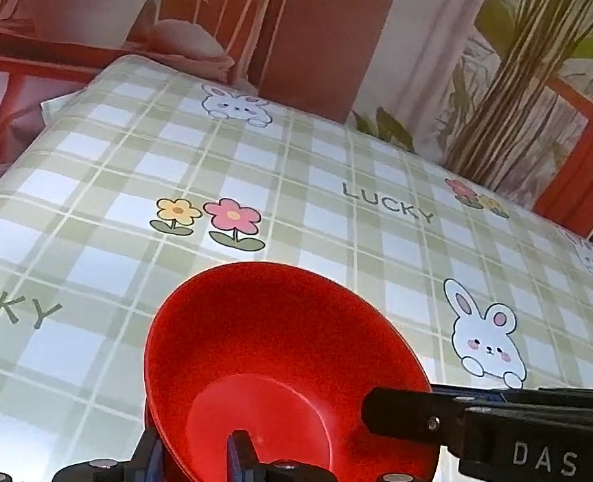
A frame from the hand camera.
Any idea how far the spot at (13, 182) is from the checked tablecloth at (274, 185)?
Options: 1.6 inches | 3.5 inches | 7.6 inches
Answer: 7.6 inches
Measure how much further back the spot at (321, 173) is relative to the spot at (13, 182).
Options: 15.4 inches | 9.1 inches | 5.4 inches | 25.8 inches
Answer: 5.4 inches
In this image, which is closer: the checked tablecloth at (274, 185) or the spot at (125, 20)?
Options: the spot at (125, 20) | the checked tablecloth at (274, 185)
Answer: the checked tablecloth at (274, 185)
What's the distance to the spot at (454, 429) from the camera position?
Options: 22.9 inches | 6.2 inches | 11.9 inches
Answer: 6.2 inches
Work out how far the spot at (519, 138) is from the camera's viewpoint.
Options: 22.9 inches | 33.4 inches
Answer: 22.9 inches
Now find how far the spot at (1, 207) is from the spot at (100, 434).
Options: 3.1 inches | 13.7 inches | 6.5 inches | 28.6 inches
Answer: 6.5 inches
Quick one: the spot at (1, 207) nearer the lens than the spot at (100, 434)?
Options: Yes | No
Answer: No
